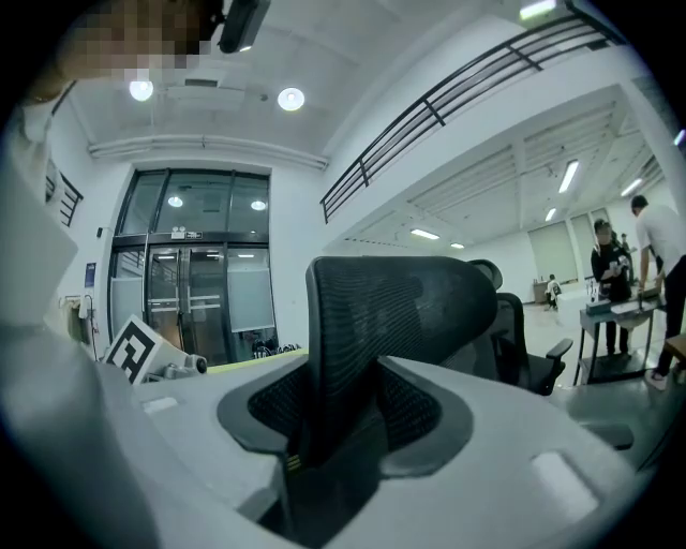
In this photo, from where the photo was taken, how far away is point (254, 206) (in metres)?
3.406

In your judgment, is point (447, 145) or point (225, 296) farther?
point (225, 296)

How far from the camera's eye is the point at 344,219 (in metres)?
3.081

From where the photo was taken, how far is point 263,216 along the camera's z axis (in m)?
3.485

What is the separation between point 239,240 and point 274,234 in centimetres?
78.2

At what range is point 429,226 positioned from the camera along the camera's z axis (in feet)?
12.354

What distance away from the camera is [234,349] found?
108.87 inches

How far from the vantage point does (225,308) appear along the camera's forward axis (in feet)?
9.241

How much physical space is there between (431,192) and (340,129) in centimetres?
261.8

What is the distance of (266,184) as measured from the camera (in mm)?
3634

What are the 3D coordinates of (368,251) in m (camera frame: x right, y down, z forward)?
(0.696, -0.733, 4.698)

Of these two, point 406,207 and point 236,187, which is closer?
point 406,207

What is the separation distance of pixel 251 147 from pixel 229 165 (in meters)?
0.673

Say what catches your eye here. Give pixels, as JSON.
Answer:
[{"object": "mesh headrest", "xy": [397, 312]}]

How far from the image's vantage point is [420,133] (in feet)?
5.583

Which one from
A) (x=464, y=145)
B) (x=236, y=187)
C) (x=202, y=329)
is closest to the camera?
(x=464, y=145)

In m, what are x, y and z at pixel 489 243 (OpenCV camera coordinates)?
(5.323, -1.195, 4.731)

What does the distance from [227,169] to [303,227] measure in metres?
2.492
